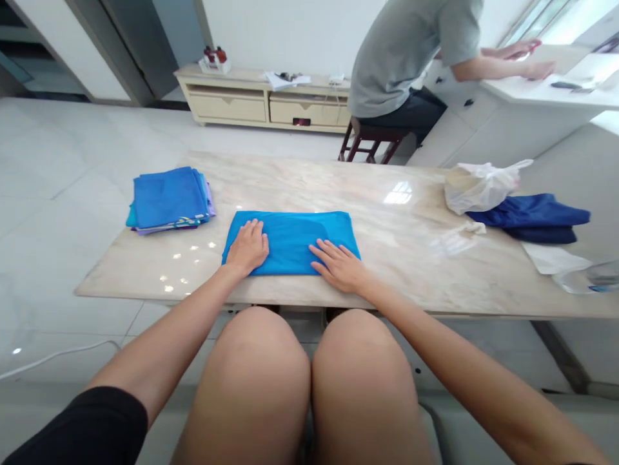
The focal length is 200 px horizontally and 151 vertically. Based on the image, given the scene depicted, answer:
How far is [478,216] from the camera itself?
656mm

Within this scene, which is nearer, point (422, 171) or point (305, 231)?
point (305, 231)

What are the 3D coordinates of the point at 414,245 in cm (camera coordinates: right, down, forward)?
(28.1, 4.9, 55.3)

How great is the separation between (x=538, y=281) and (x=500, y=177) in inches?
14.90

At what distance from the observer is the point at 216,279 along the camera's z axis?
1.186 ft

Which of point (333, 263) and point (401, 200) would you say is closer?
point (333, 263)

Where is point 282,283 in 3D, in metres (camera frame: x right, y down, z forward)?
(-0.062, 0.154, 0.449)

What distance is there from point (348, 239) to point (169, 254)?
1.487 feet

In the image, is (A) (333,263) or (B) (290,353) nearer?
(B) (290,353)

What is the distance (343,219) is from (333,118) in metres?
1.617

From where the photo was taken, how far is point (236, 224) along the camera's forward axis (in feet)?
1.770

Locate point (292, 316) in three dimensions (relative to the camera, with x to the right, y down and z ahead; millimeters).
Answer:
(-68, 424, 753)

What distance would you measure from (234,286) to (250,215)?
264 mm

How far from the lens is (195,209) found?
50.1 cm

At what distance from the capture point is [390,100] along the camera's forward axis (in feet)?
2.988

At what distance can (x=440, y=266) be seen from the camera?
1.710 feet

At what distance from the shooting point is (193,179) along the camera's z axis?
1.779 ft

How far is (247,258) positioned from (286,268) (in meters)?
0.095

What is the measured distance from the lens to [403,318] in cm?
32.7

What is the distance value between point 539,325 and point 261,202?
136.7 centimetres

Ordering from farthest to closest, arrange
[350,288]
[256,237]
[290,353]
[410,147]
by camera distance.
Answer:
[410,147] → [256,237] → [350,288] → [290,353]

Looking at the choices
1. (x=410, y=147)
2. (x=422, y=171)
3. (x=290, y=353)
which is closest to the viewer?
(x=290, y=353)

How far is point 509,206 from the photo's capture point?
63.9cm
